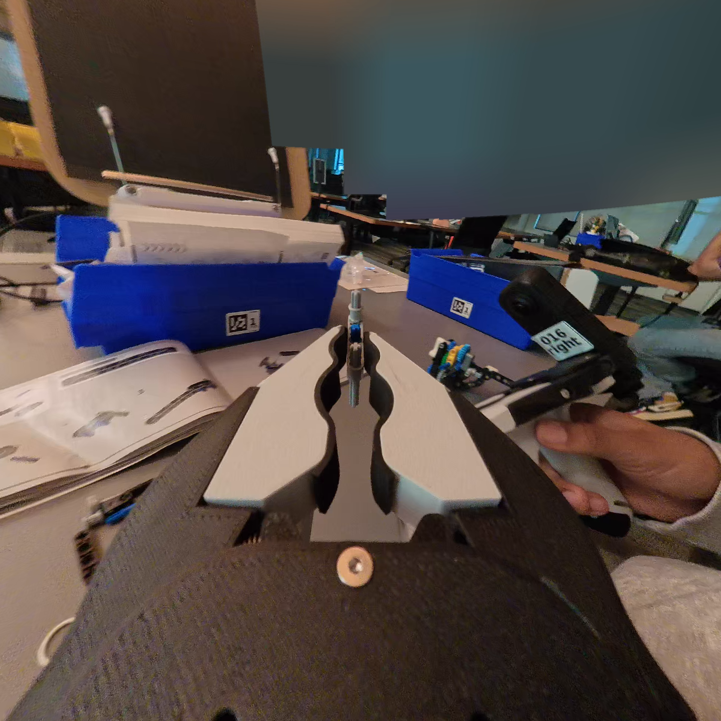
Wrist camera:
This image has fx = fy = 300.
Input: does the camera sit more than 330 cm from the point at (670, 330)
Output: no
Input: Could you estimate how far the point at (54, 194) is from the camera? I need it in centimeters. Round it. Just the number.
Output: 138
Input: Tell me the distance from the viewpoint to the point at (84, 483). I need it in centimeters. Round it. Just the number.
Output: 19
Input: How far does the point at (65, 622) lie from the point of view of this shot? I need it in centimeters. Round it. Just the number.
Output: 14
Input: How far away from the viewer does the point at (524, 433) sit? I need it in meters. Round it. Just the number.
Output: 0.21
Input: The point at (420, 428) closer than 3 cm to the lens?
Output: no
